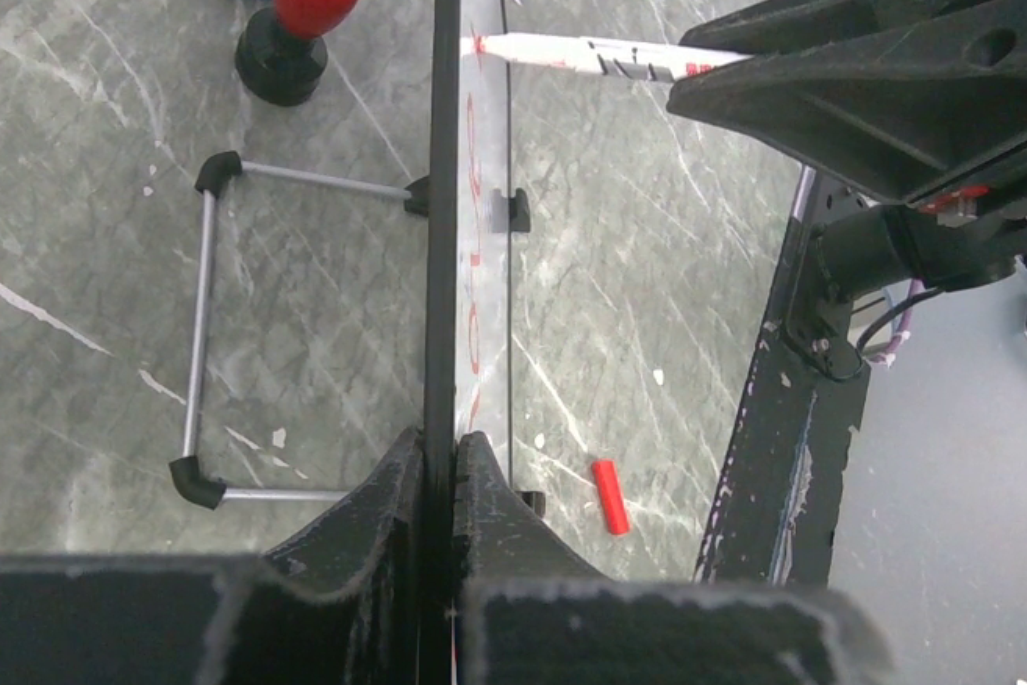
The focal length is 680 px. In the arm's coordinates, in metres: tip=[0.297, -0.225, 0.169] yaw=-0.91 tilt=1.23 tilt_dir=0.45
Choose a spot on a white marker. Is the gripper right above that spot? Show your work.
White marker: pixel (630, 60)
Going straight down, the gripper lands at: (267, 499)
Error right in the picture: about 0.049 m
Error up in the picture: about 0.113 m
Picture right, in the arm's axes = (cos(yaw), sin(yaw)) = (cos(-0.91), sin(-0.91)) = (0.614, -0.790)
Picture up, in the arm's axes = (-sin(yaw), cos(yaw)) = (0.790, 0.614)
Move = error right * picture right + error up * picture up = 0.049 * (0.614, -0.790) + 0.113 * (0.790, 0.614) = (0.119, 0.031) m
Goal = tip + move = (0.297, -0.225) + (0.119, 0.031) = (0.416, -0.194) m
Distance to move = sqrt(0.119^2 + 0.031^2) = 0.123 m
Lined up (within 0.02 m)? 0.123 >= 0.02, so no
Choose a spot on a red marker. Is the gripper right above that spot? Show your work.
Red marker: pixel (602, 469)
Going straight down, the gripper lands at: (267, 499)
Error right in the picture: about 0.182 m
Error up in the picture: about 0.026 m
Picture right, in the arm's axes = (cos(yaw), sin(yaw)) = (cos(-0.91), sin(-0.91)) = (0.614, -0.790)
Picture up, in the arm's axes = (-sin(yaw), cos(yaw)) = (0.790, 0.614)
Move = error right * picture right + error up * picture up = 0.182 * (0.614, -0.790) + 0.026 * (0.790, 0.614) = (0.132, -0.128) m
Goal = tip + move = (0.297, -0.225) + (0.132, -0.128) = (0.429, -0.353) m
Distance to move = sqrt(0.132^2 + (-0.128)^2) = 0.184 m
Lined up (within 0.02 m)? 0.184 >= 0.02, so no
